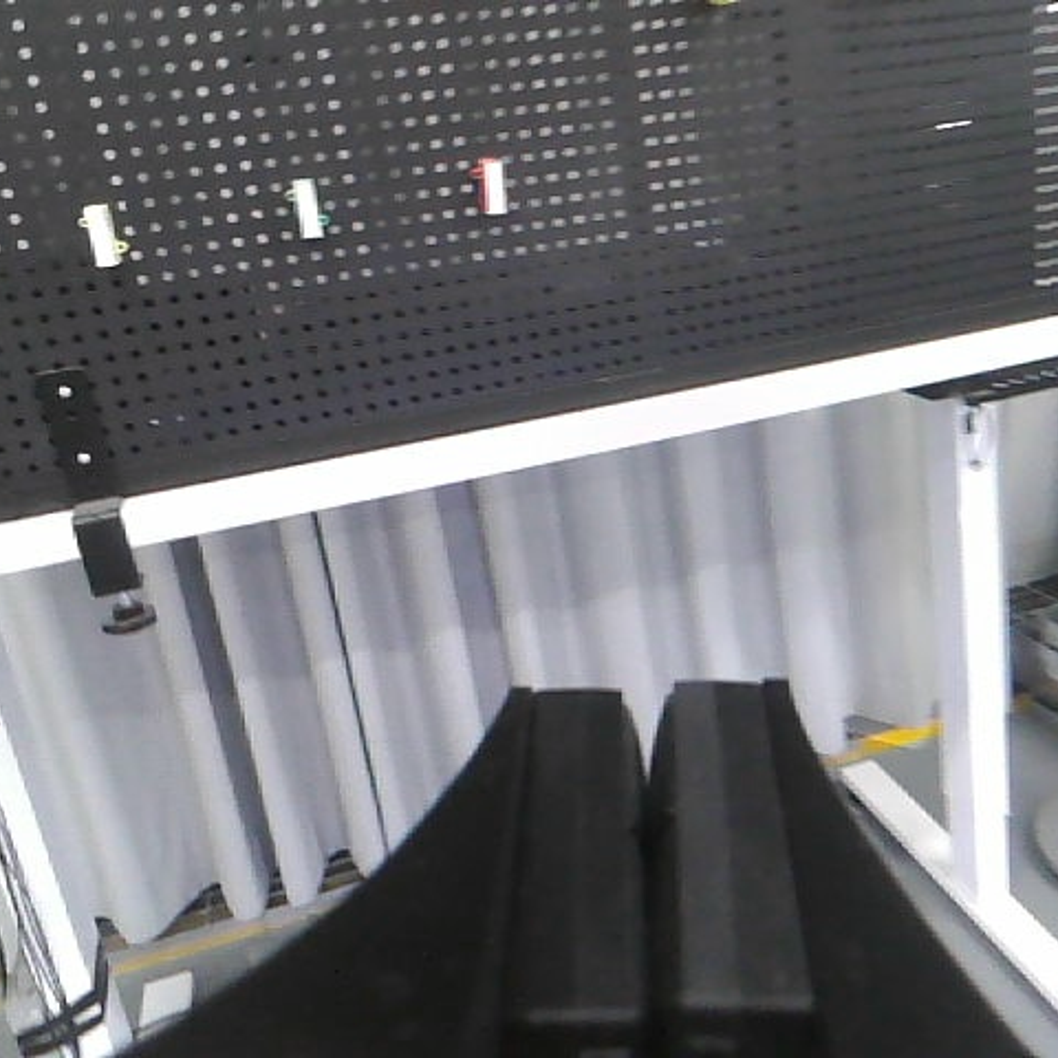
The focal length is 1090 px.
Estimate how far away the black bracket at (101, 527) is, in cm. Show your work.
True size ≈ 18.1 cm
Opposite edges: (58, 370), (131, 632)
Apparent size = √((131 - 58)² + (632 - 370)²) = 272 px
Distance from the camera = focal length × true size / apparent size = 1090 × 18.1 / 272 = 72.5 cm
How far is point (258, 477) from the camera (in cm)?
76.3
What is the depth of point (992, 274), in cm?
93.0
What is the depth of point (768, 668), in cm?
176.3
